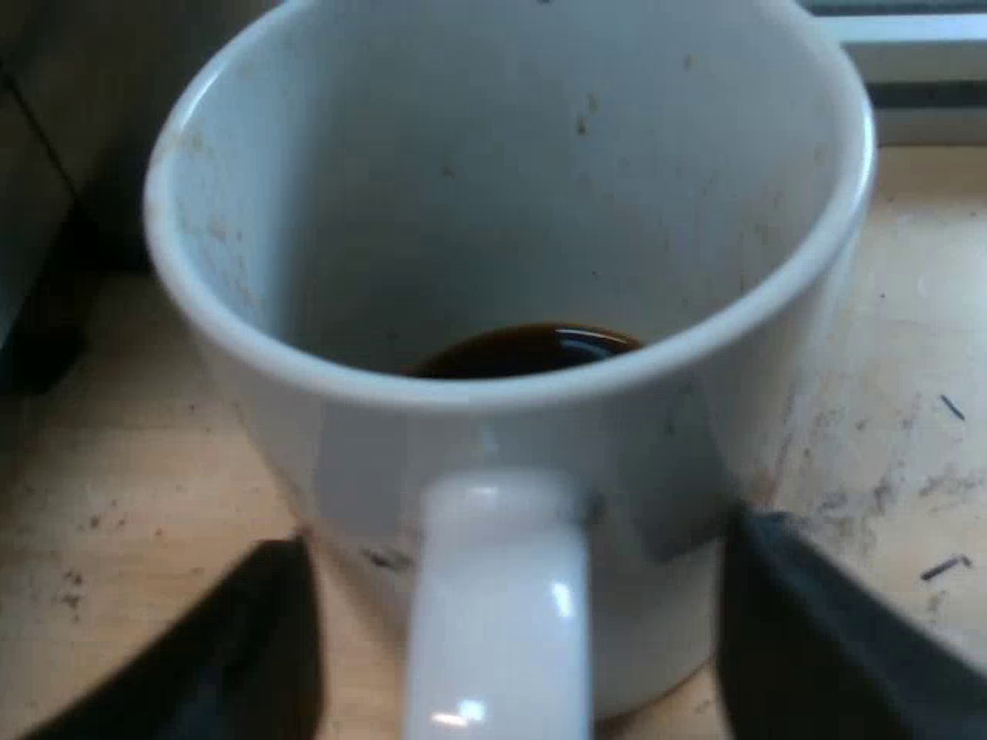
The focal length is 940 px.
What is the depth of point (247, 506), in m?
0.196
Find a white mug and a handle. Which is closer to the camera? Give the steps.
White mug: pixel (389, 181), depth ≈ 15.1 cm
Handle: pixel (498, 662), depth ≈ 8.5 cm
Compare the depths: 8.5 < 15.1
Closer: handle
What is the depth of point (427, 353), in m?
0.181
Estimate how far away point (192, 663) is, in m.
0.087
